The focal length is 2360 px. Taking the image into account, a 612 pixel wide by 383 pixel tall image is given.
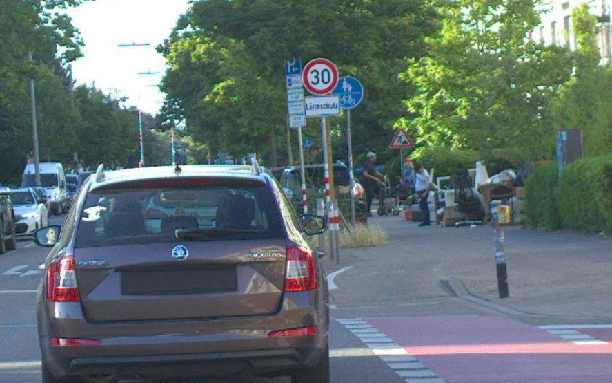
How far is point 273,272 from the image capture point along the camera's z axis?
13026 millimetres

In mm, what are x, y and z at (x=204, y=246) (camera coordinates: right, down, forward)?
(-553, 298, 12889)

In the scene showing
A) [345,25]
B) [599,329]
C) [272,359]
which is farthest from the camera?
[345,25]

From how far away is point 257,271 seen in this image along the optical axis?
12932 millimetres

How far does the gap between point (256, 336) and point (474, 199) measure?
40521 millimetres

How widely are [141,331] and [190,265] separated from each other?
450 millimetres

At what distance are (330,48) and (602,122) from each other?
5.56 metres

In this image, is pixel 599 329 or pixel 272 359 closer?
pixel 272 359

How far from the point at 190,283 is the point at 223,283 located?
177 millimetres

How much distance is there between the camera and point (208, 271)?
42.4 feet

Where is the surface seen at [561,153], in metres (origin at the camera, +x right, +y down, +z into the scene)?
(4.92, -0.74, 45.78)

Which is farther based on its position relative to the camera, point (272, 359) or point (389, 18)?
point (389, 18)

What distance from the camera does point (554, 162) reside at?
45633 mm

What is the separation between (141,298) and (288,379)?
0.95 m

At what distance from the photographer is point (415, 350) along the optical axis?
18151mm

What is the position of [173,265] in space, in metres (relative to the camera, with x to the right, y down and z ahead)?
(-0.72, 0.40, 12.91)

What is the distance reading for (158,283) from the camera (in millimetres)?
12899

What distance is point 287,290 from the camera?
513 inches

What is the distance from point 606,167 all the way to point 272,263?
2636 cm

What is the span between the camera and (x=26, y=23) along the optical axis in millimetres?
69386

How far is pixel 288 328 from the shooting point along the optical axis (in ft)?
42.5

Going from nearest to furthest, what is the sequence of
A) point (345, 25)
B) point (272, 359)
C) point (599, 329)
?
point (272, 359) → point (599, 329) → point (345, 25)
